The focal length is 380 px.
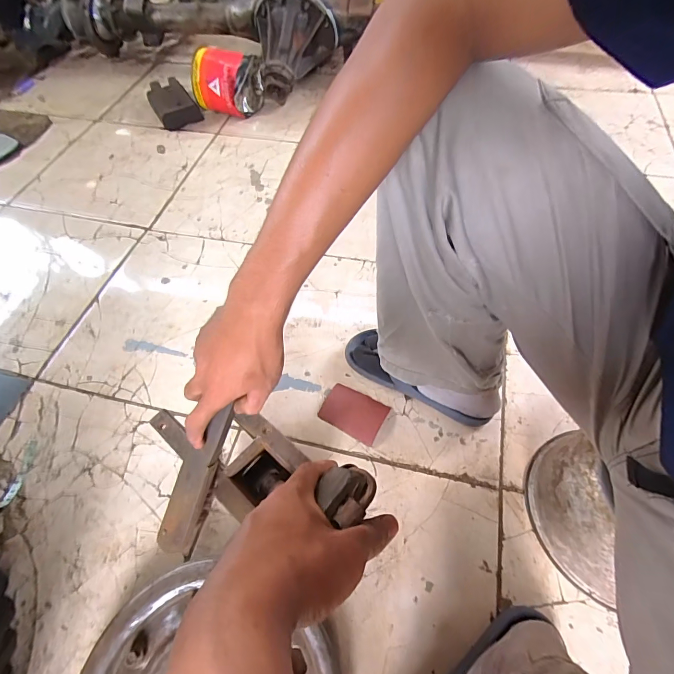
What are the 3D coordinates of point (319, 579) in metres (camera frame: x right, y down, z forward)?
(-0.008, 0.114, 0.177)

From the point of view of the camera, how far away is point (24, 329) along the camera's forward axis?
0.723 m

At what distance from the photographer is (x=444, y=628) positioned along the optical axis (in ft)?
1.510

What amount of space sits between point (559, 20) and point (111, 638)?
683 mm

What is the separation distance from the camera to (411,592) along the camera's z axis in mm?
481

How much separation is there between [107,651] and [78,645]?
0.076 meters

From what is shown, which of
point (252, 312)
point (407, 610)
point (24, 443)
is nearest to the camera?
point (252, 312)

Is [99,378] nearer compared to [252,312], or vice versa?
[252,312]

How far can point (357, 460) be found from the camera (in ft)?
1.901

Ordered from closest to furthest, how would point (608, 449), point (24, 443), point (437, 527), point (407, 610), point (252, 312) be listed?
point (252, 312)
point (608, 449)
point (407, 610)
point (437, 527)
point (24, 443)

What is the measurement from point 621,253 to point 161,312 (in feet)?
2.404

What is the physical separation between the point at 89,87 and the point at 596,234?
152.5 centimetres

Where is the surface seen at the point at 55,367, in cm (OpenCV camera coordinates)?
(-50.8, 5.6, 68.0)

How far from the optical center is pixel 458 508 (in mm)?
535

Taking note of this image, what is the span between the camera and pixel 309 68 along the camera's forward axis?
1.175 meters

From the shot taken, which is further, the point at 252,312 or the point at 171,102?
the point at 171,102

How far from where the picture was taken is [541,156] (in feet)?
0.843

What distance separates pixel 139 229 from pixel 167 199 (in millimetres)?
105

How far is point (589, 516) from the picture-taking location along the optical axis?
0.427m

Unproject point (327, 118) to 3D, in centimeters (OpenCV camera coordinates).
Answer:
(-0.6, -14.2, 24.5)

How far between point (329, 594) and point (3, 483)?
2.180 feet

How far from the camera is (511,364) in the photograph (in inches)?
25.53

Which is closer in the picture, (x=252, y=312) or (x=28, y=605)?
(x=252, y=312)
